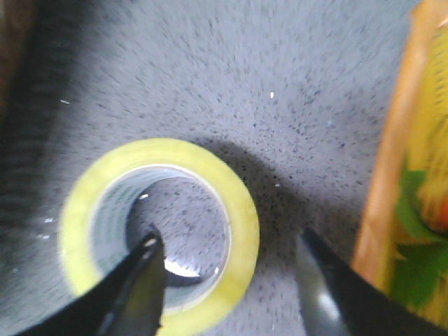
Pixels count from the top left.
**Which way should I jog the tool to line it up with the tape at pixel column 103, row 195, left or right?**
Left

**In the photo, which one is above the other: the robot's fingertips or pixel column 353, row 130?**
Pixel column 353, row 130

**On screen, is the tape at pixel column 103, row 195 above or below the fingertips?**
Above

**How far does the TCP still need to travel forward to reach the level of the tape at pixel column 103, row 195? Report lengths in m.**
0.080 m

